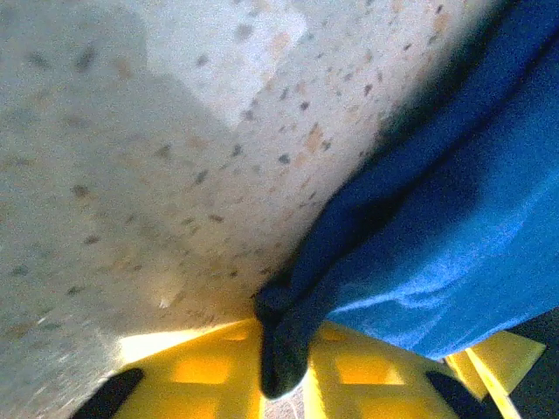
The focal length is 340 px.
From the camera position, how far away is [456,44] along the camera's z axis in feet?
0.204

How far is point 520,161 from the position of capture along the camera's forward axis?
70 millimetres

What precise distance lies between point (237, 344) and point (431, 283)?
0.051 m

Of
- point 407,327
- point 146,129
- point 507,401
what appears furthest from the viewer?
point 507,401

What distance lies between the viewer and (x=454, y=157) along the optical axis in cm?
7.3

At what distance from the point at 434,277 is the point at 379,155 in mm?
34

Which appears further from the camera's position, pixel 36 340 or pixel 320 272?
pixel 320 272

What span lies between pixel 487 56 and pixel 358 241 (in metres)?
0.046

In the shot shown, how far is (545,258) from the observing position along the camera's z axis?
139 millimetres

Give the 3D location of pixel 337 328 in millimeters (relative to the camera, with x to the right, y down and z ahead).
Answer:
(14, 29, 81)

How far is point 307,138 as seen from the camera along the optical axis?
0.186 feet

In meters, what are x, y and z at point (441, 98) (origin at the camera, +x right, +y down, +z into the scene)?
(0.034, -0.023, 0.071)

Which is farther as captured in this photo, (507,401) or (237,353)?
(507,401)

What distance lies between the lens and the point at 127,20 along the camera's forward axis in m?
0.033

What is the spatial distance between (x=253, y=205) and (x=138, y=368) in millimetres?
38

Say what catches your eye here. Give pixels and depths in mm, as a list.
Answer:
- blue cloth [437, 244]: 75 mm

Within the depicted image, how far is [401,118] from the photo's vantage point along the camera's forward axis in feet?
0.224

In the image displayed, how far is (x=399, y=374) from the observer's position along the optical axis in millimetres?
63
